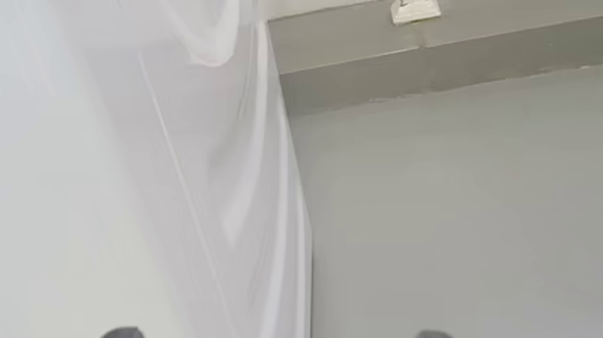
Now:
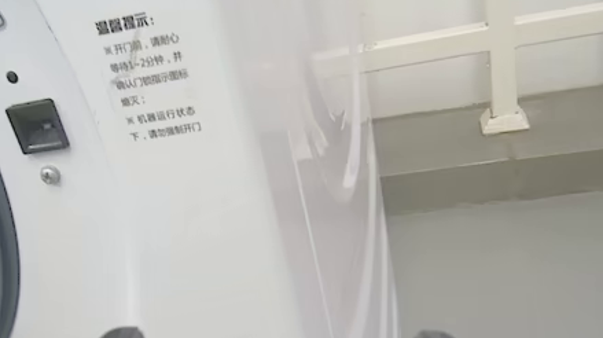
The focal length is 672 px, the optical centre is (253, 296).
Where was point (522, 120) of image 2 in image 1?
[433, 6]
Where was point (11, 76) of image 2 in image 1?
out of view
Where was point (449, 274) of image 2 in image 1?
[362, 171]
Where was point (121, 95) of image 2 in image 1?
out of view
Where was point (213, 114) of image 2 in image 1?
out of view
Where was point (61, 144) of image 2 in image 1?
out of view
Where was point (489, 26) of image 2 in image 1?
out of view
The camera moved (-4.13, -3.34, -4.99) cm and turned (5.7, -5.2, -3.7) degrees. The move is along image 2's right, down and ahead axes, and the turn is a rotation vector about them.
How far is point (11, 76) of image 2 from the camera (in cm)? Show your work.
Same point in image 1: out of view, so can't triangulate
Depth by eye ≈ 27.7 cm
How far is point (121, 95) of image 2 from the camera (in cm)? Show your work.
Same point in image 1: out of view, so can't triangulate
Depth by eye ≈ 25.3 cm
